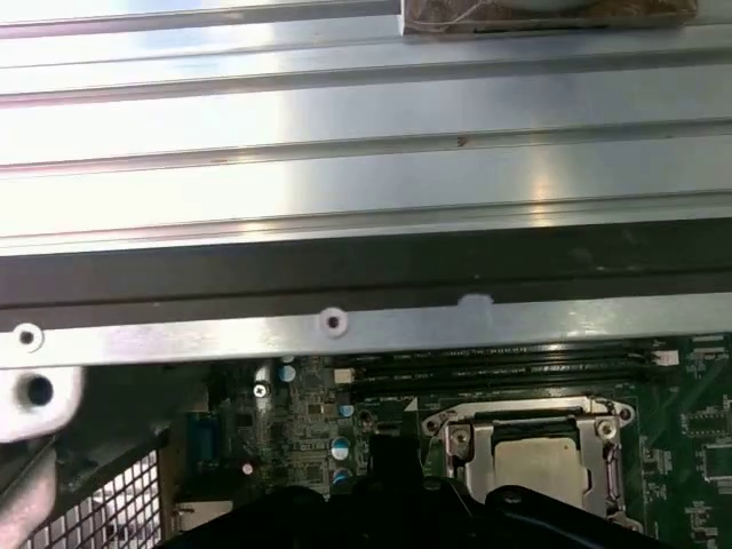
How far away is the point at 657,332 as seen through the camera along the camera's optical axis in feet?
0.238

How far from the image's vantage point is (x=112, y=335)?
0.241 feet

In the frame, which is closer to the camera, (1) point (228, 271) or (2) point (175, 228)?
(1) point (228, 271)

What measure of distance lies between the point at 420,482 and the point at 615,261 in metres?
0.076

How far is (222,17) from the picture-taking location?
9.83 inches

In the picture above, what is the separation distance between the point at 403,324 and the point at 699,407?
0.725 feet

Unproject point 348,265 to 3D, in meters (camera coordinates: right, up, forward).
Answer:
(-0.002, 0.002, 0.073)

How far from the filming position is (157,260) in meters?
0.073

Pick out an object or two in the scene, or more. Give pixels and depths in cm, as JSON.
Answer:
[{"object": "cpu", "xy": [538, 463], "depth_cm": 21.0}]

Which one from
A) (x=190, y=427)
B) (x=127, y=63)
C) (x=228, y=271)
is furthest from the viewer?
(x=127, y=63)

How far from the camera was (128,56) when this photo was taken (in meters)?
0.249

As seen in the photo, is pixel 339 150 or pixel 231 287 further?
pixel 339 150

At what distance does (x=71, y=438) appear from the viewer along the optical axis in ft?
0.316

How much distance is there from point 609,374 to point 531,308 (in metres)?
0.175

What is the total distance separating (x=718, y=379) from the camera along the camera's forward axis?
219 millimetres

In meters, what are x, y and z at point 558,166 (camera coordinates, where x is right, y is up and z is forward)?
(0.109, 0.063, 0.252)

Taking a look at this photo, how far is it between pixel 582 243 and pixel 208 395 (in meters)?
0.171

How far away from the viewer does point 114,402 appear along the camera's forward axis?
0.114 metres
